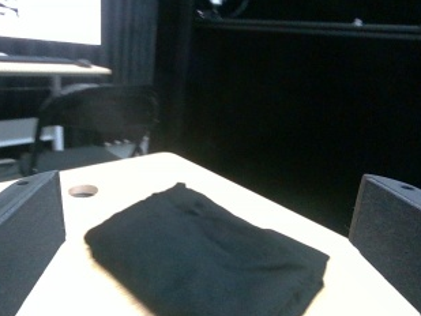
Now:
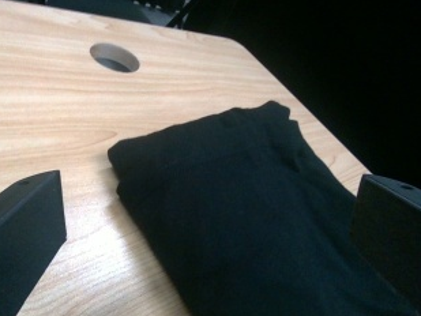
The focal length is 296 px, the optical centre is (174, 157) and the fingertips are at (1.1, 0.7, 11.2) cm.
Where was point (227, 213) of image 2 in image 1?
[144, 243]
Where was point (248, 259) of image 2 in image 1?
[156, 259]
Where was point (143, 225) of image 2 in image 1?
[107, 266]
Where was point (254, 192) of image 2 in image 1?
[161, 231]
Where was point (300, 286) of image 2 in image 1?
[189, 265]
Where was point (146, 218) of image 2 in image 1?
[105, 260]
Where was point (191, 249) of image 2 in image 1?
[127, 263]
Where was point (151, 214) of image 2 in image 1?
[107, 257]
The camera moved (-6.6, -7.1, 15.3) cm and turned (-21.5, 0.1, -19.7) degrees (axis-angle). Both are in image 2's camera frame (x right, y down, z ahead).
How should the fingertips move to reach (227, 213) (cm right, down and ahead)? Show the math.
In image 1: (144, 243)
Lens distortion: small
Corrected for the turn = (144, 243) rotated by (21.5, -0.1, 19.7) degrees = (137, 117)
Disparity in y = 117 - 213 = -96 px
Pixels from centre = 117 - 157 = -40 px
Depth = (focal length * move down - pixels from centre * move ahead) / disparity = (296 * (-7.1) - (-40) * 15.3) / (-96) = (-2101.6 - (-612)) / (-96) = -1489.6 / (-96) = 15.5 cm
Right of the camera = (x - centre x) * depth / focal length = (227 - 174) * 15.5 / 296 = 2.8 cm
Down from the camera = (y - centre y) * depth / focal length = (213 - 157) * 15.5 / 296 = 2.9 cm
Offset = (right, down, depth) - fingertips = (2.8, 2.9, 15.5) - (1.1, 0.7, 11.2) = (1.7, 2.2, 4.3) cm
Is that point where the fingertips would close? no
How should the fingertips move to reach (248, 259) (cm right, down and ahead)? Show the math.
In image 1: (156, 259)
Lens distortion: small
Corrected for the turn = (156, 259) rotated by (21.5, -0.1, 19.7) degrees = (143, 135)
Disparity in y = 135 - 259 = -124 px
Pixels from centre = 135 - 157 = -22 px
Depth = (focal length * move down - pixels from centre * move ahead) / disparity = (296 * (-7.1) - (-22) * 15.3) / (-124) = (-2101.6 - (-336.6)) / (-124) = -1765 / (-124) = 14.2 cm
Right of the camera = (x - centre x) * depth / focal length = (248 - 174) * 14.2 / 296 = 3.5 cm
Down from the camera = (y - centre y) * depth / focal length = (259 - 157) * 14.2 / 296 = 4.9 cm
Offset = (right, down, depth) - fingertips = (3.5, 4.9, 14.2) - (1.1, 0.7, 11.2) = (2.4, 4.2, 3.0) cm
Is that point where the fingertips would close? no
